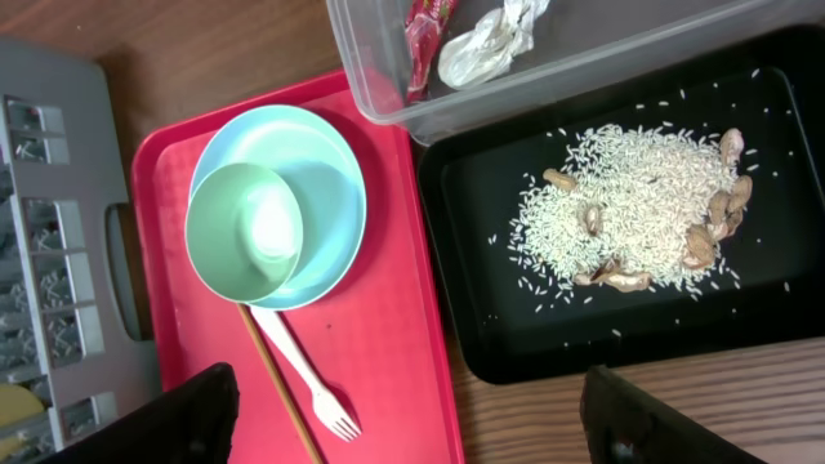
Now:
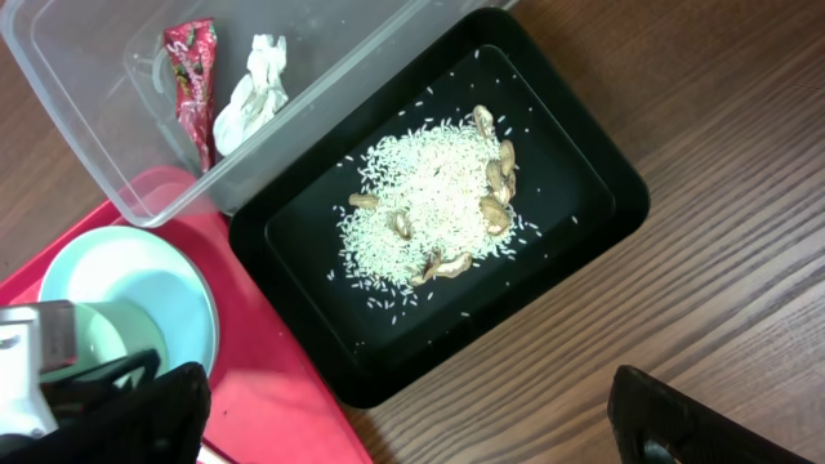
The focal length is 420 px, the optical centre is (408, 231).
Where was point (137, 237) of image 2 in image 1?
[317, 128]
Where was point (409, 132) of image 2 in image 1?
[639, 128]
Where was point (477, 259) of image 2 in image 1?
[656, 284]
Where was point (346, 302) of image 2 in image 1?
[496, 271]
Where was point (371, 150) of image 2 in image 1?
[590, 132]
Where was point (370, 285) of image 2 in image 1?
[529, 265]
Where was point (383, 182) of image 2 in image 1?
[589, 169]
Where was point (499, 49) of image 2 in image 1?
[785, 77]
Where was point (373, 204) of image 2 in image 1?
[570, 187]
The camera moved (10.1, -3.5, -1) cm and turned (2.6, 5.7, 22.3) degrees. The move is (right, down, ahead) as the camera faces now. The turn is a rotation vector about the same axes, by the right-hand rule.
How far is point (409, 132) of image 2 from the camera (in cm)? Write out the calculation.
Same point in image 1: (639, 128)
Lens distortion: small
Without the rotation = (639, 128) rotated by (-2.6, -5.7, -22.3) degrees = (537, 84)
Parallax in x = 537 − 409 = 128 px
Pixels from centre = 537 − 408 = 129 px
Depth = (focal length × move right − pixels from centre × move ahead) / parallax = (420 × 10.1 − 129 × (-1)) / 128 = (4242 − (-129)) / 128 = 4371 / 128 = 34.1 cm
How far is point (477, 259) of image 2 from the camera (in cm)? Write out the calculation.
Same point in image 1: (656, 284)
Lens distortion: small
Without the rotation = (656, 284) rotated by (-2.6, -5.7, -22.3) degrees = (609, 214)
Parallax in x = 609 − 477 = 132 px
Pixels from centre = 609 − 408 = 201 px
Depth = (focal length × move right − pixels from centre × move ahead) / parallax = (420 × 10.1 − 201 × (-1)) / 132 = (4242 − (-201)) / 132 = 4443 / 132 = 33.7 cm
